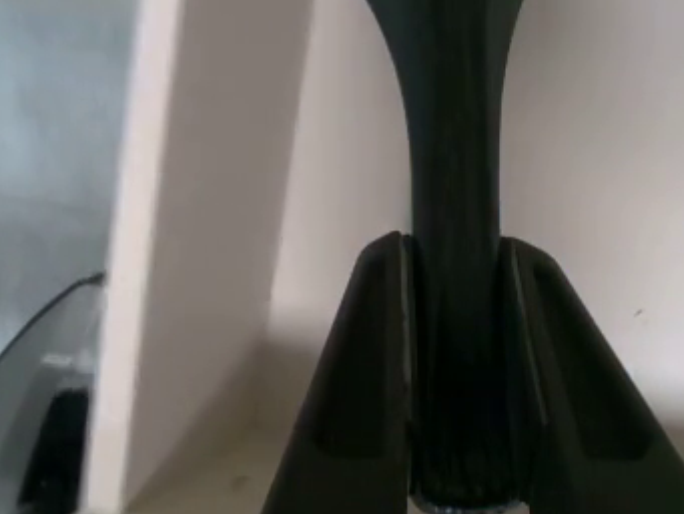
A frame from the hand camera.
Relative to the camera, point (77, 448) sits at a depth of 660 millimetres.
The nearer to the camera, of point (271, 292) and point (159, 358), is point (159, 358).
Point (185, 338) sits 326 millimetres from the camera.
Measured from the camera, point (251, 231) is 368 millimetres away.
The direct distance between point (197, 448) and point (159, 358) works out to 67 millimetres.
From the viewpoint of this photo, point (249, 251) is 370 millimetres away.
Between point (271, 292) and point (77, 448), the distance is 374 millimetres.
In camera coordinates, point (197, 448) has a depth of 349 millimetres.
